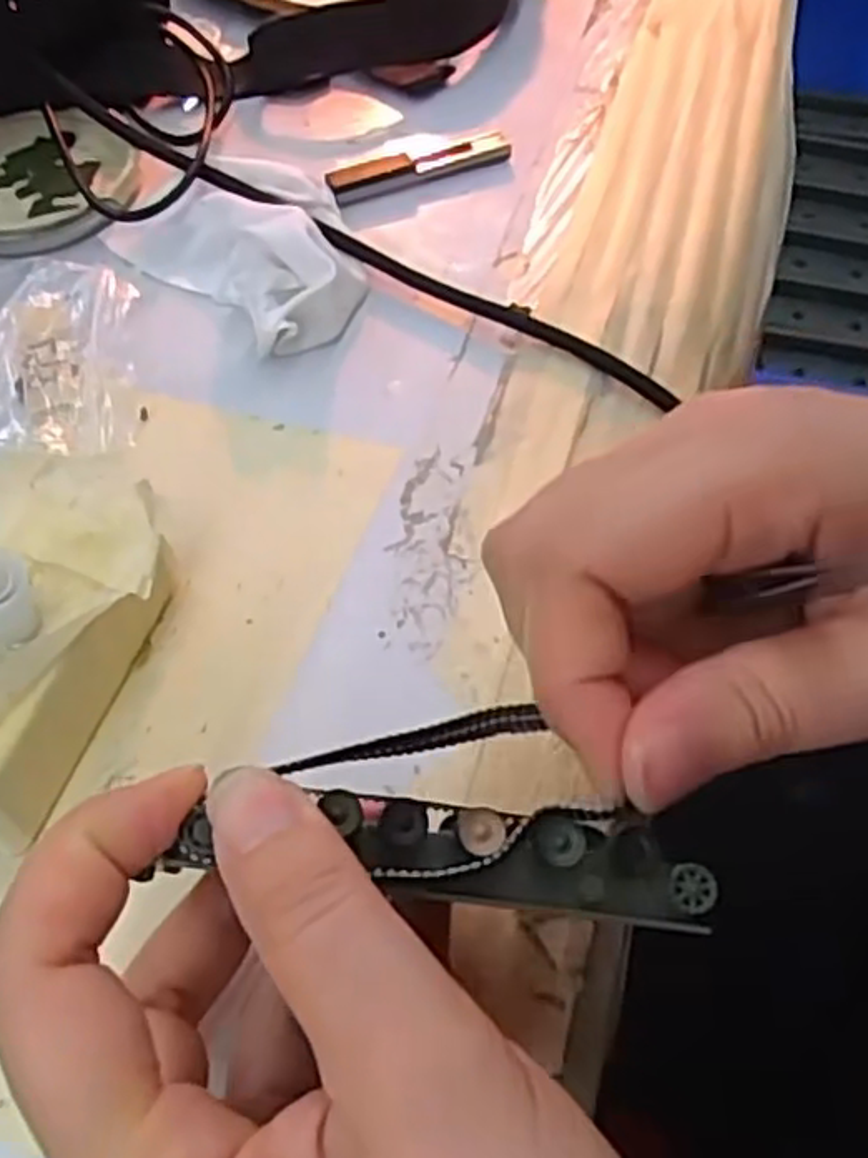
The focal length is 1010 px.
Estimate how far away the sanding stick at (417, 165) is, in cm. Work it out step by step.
Endpoints: (330, 190), (507, 141)
Physical size ≈ 6.6 cm
Apparent size = √((507 - 330)² + (190 - 141)²) = 184 px
Distance from the camera = focal length · physical size / apparent size = 1010 · 6.6 / 184 = 36.2 cm
